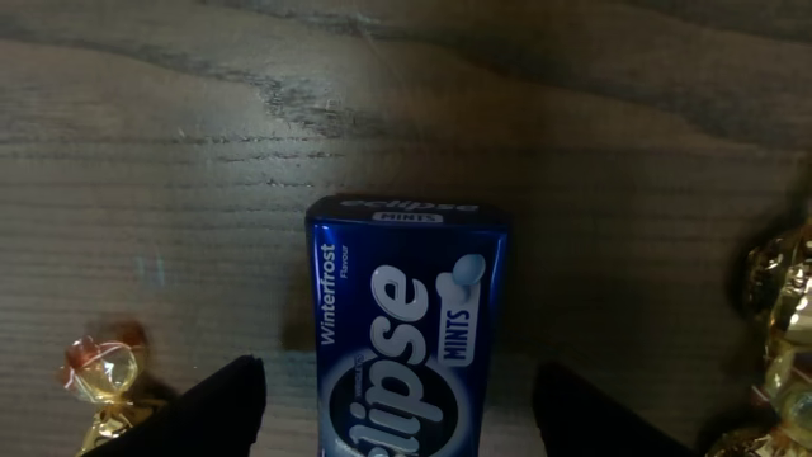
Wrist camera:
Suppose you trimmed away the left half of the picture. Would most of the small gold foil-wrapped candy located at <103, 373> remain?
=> No
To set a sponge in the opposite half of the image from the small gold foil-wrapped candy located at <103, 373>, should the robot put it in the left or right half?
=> Right
